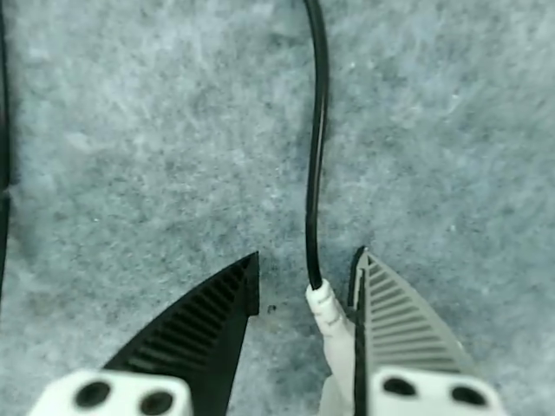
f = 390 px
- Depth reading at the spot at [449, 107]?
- Roughly 0.113m from the viewpoint.
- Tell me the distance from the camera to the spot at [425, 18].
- I'd say 0.104m.
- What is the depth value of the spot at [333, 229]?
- The depth is 0.129m.
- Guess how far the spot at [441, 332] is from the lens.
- About 0.091m from the camera.
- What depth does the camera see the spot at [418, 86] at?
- Close to 0.111m.
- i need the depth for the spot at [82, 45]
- It's about 0.111m away.
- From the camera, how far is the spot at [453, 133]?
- Approximately 0.115m.
